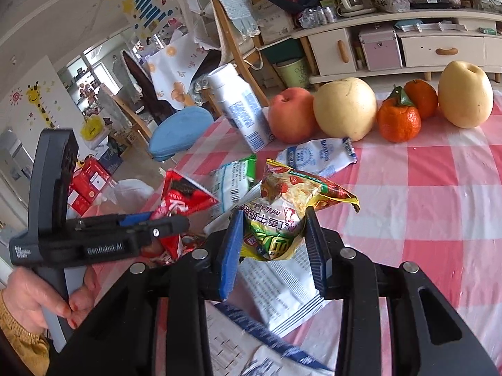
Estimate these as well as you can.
In a horizontally flipped copy of this image, which side of the fruit at column 345, row 105 would the white bottle at column 239, row 105 be on, right or left? Answer: right
Would pushing the fruit at column 345, row 105 to the left, as seen from the camera, move it toward the white bottle at column 239, row 105? Answer: yes
